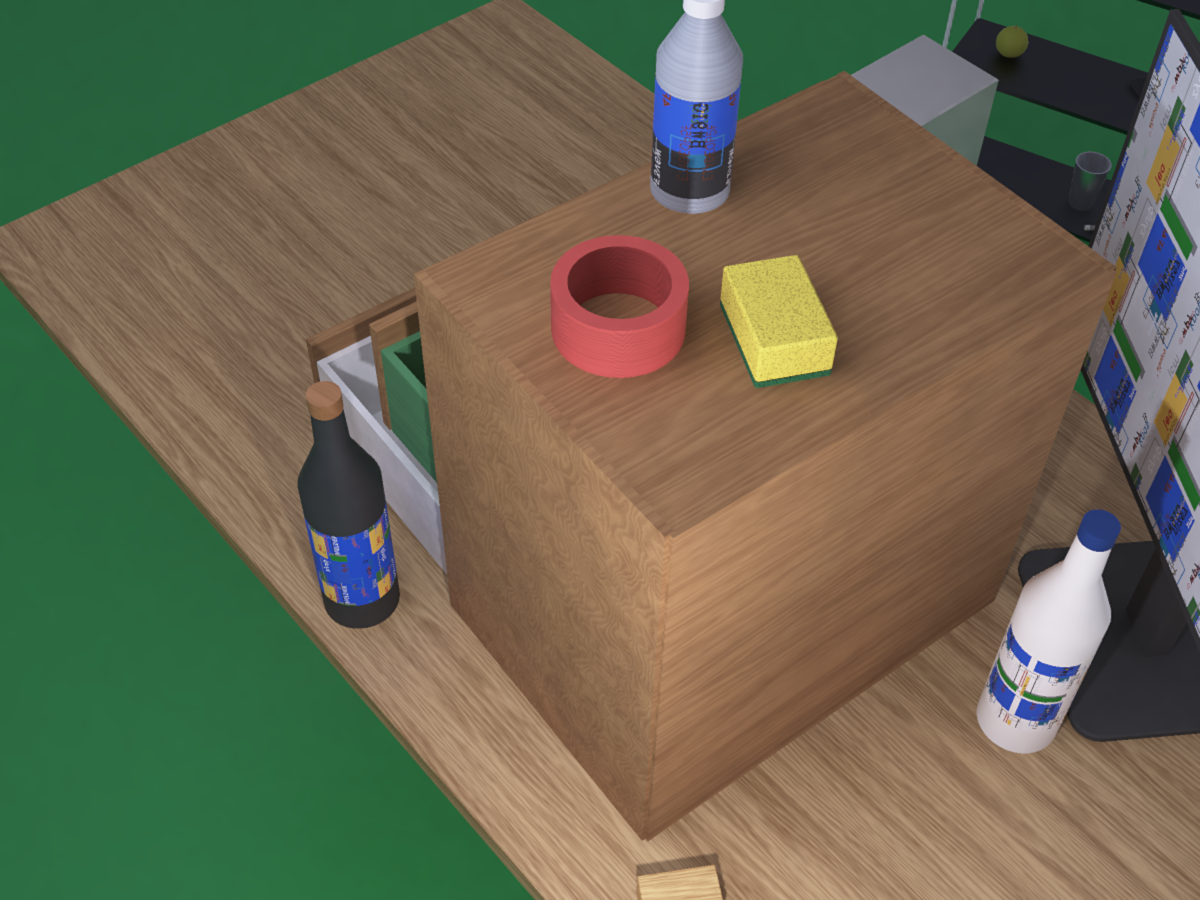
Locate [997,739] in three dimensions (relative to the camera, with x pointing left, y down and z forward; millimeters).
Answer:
(-370, 270, 1405)

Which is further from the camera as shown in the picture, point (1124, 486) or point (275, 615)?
point (275, 615)

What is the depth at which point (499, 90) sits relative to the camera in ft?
6.72

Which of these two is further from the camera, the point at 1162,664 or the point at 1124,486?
the point at 1124,486

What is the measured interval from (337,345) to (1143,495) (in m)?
0.81

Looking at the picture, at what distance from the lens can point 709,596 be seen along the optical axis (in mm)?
1094

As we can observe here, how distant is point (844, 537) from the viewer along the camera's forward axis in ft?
3.86

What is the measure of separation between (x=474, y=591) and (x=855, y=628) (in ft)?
1.17

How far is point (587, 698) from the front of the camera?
4.222 feet

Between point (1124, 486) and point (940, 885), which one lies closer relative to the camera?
point (940, 885)

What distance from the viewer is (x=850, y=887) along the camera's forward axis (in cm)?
131.8

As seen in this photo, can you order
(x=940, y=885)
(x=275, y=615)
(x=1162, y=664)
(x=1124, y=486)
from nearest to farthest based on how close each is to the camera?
(x=940, y=885)
(x=1162, y=664)
(x=1124, y=486)
(x=275, y=615)

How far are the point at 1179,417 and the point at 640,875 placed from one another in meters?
0.62

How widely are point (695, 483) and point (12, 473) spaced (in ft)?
6.46

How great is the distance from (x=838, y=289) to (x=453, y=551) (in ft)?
1.52

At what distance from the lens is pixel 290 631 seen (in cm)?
245.7

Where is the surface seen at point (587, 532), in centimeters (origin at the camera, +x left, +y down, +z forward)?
(0.9, 6.1, 111.1)

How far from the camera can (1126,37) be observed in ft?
11.68

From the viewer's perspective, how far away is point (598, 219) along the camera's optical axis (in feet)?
3.96

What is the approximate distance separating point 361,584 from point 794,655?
0.42m

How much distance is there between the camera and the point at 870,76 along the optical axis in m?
2.76

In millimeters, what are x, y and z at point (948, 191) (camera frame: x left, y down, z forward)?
(-285, -211, 1234)

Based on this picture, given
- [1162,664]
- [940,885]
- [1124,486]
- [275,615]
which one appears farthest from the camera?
[275,615]
